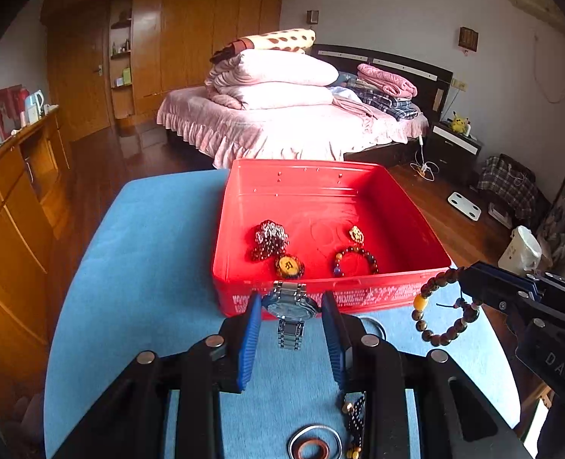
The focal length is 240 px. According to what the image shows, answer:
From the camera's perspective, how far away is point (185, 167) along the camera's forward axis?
5.359 ft

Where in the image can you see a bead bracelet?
[354,260]

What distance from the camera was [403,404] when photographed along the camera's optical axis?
0.146 ft

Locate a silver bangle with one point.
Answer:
(374, 326)

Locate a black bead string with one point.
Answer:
(354, 423)

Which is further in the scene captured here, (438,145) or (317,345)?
(438,145)

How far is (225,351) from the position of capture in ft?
0.245

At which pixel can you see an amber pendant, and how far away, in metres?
(290, 267), 0.272 metres

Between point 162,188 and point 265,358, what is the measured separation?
1.151 ft

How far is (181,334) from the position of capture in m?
0.206

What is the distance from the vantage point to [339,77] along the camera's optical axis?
6.868 ft

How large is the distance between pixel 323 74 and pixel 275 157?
2.192ft

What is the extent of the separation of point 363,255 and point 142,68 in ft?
11.115

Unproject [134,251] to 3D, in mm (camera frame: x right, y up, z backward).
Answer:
(-208, -30, -280)

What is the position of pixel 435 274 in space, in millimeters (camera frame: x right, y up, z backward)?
(159, -46, -203)

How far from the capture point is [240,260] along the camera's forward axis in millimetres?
282

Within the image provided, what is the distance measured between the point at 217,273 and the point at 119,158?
2306mm

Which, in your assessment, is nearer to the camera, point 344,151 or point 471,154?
point 344,151

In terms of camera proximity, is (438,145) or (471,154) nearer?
(471,154)

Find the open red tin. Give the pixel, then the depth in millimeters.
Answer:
[367, 294], 210 millimeters

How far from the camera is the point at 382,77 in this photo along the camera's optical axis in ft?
4.484

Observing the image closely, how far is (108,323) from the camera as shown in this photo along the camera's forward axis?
0.646 feet

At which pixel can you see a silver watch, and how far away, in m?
(290, 307), 0.116 m
